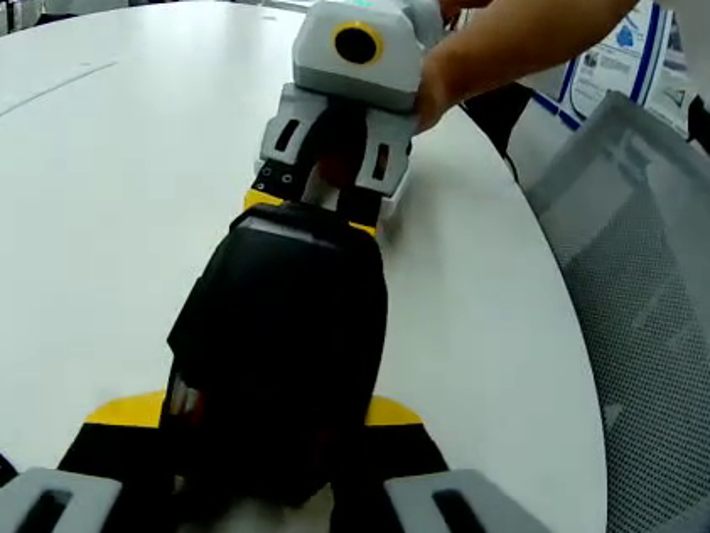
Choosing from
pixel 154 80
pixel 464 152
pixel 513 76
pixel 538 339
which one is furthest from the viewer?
pixel 464 152

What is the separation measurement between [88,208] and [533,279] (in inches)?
12.81

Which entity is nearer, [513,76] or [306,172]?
[306,172]

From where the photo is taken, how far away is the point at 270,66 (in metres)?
0.48

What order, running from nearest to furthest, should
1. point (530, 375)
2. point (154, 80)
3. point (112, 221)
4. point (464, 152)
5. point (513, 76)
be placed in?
point (112, 221)
point (530, 375)
point (513, 76)
point (154, 80)
point (464, 152)

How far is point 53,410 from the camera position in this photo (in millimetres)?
92

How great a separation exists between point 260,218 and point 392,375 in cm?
11.4

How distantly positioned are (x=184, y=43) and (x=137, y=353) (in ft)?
2.07

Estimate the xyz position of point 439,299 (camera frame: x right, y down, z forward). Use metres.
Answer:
(0.052, 0.020, 0.213)

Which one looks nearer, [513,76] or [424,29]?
[424,29]

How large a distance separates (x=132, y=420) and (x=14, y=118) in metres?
0.35

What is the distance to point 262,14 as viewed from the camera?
1.09 m

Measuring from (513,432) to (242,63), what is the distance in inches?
22.23

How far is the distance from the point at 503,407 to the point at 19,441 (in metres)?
0.22

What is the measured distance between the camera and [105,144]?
218 millimetres

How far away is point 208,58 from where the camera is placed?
45.2 cm

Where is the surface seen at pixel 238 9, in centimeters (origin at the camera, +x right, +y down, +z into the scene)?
(-41.7, -105.0, 111.6)

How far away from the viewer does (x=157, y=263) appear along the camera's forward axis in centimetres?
16.2

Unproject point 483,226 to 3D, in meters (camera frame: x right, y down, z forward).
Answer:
(0.114, -0.032, 0.298)

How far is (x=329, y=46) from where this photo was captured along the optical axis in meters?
0.17

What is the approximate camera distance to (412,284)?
215mm

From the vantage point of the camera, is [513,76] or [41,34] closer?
[513,76]

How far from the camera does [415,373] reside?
170 mm
